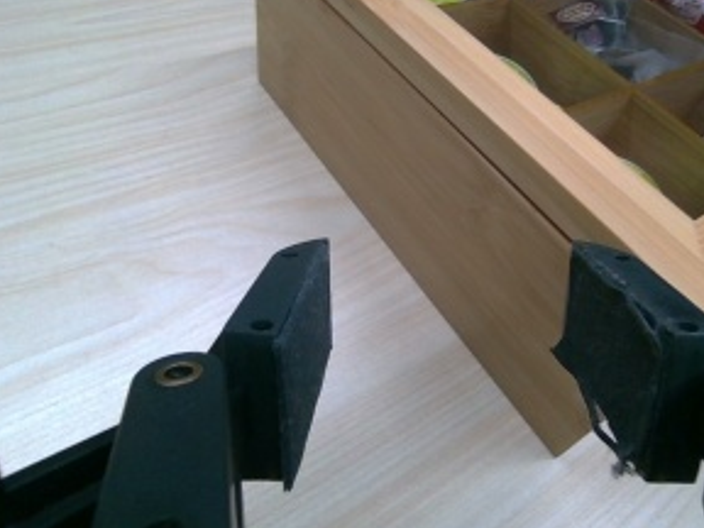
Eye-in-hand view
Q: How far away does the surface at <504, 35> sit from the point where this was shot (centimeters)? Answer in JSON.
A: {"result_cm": 22.3}
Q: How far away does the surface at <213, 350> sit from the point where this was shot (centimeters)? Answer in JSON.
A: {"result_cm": 7.7}
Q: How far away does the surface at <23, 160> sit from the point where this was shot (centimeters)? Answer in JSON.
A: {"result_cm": 23.5}
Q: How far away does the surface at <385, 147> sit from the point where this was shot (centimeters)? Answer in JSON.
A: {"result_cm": 19.7}
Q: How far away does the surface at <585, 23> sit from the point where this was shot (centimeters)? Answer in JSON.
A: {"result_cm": 22.0}
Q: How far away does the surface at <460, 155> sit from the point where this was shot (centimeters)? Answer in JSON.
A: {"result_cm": 15.9}
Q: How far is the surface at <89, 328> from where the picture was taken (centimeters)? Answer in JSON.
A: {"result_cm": 19.1}
